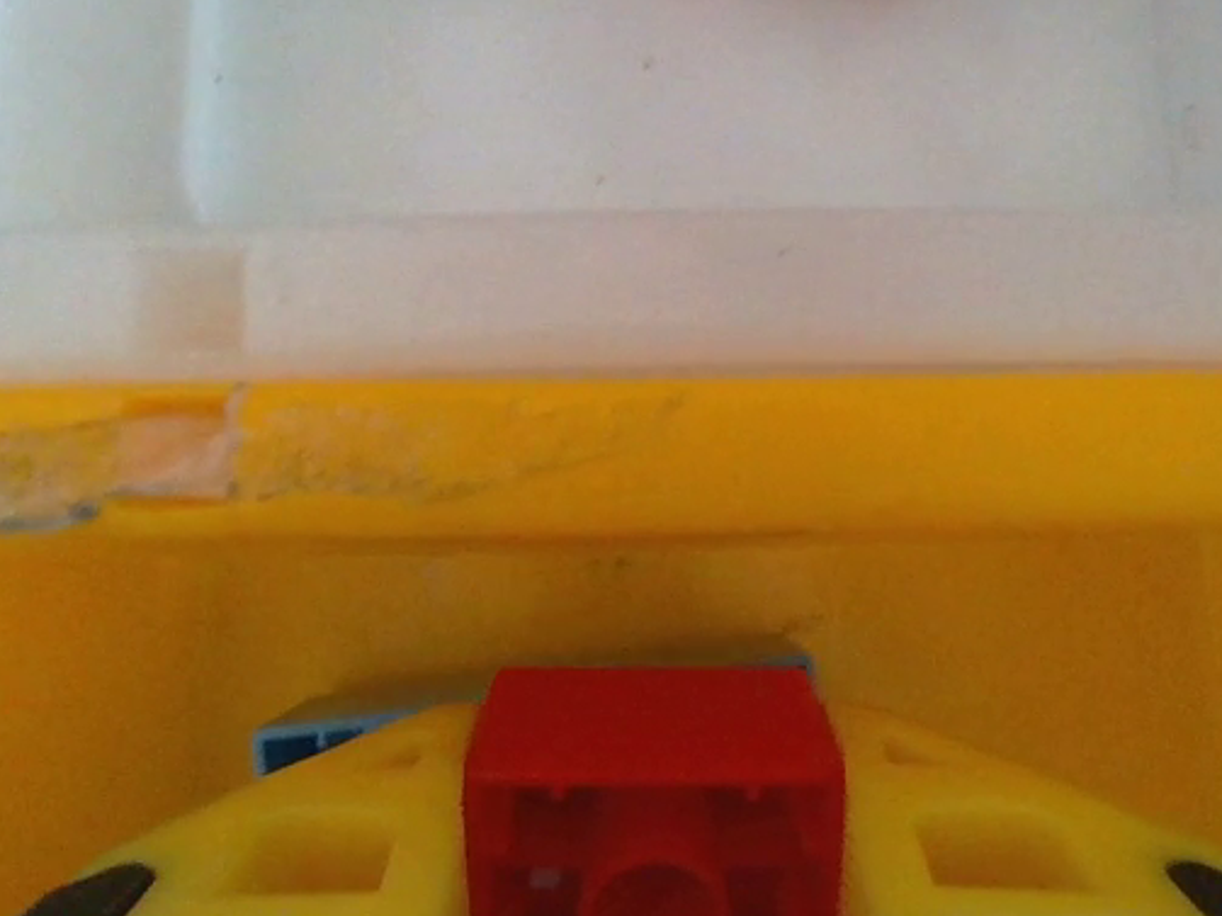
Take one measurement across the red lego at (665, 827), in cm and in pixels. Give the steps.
Actual size ≈ 2.7 cm
Edge pixels: (465, 827), (841, 827)
Size in pixels = 841 - 465 = 376 px
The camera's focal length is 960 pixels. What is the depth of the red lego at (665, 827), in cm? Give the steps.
Depth = focal length · actual size / size in pixels = 960 · 2.7 / 376 = 6.9 cm
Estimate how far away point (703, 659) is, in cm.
12.8
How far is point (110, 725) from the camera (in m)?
0.112
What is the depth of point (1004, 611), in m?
0.132
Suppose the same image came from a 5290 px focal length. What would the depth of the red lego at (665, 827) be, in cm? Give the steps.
Depth = focal length · actual size / size in pixels = 5290 · 2.7 / 376 = 38.0 cm
